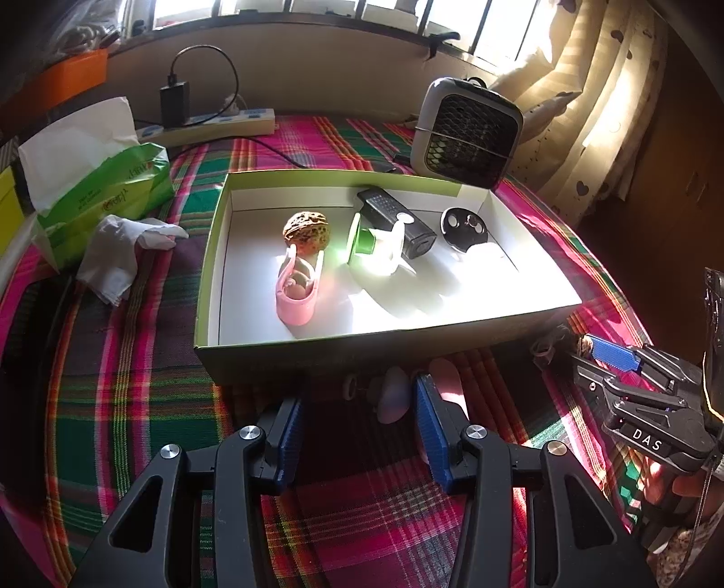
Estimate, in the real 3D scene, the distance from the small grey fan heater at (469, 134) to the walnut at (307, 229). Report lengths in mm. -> 219
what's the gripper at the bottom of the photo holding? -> nothing, it looks empty
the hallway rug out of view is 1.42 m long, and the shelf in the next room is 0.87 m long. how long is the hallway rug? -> 1.42 m
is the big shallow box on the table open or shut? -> it's open, with no lid on top.
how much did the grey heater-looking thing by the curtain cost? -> can't tell, the photo doesn't show its price.
